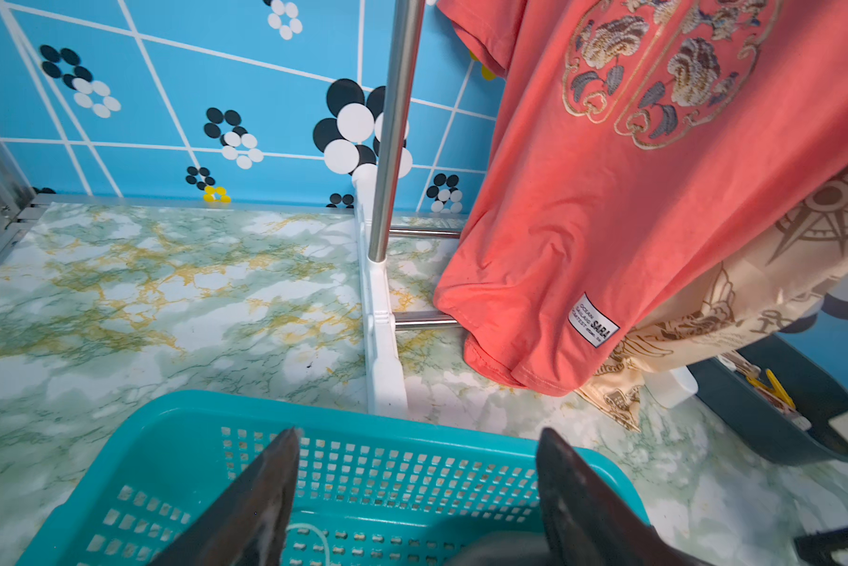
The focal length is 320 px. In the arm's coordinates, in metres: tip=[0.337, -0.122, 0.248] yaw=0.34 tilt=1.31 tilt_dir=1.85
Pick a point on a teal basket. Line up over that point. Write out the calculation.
Teal basket: pixel (406, 488)
Spot straight below the gripper: (339, 565)
Gap right in the image ≈ 0.043 m
Gap up in the image ≈ 0.040 m
Image right, in the arm's axes = (cos(yaw), sin(yaw)) = (cos(0.34), sin(0.34)) = (0.943, 0.333)
Image up, in the arm's axes = (-sin(yaw), cos(yaw)) = (-0.333, 0.943)
Move = gap right × image right + gap up × image up = 0.043 × (0.943, 0.333) + 0.040 × (-0.333, 0.943) = (0.027, 0.052) m
New position = tip + move = (0.337, -0.122) + (0.027, 0.052) = (0.364, -0.070) m
Distance to move = √(0.027² + 0.052²) = 0.059 m
Already lined up (within 0.02 m)? 0.059 ≥ 0.02, so no
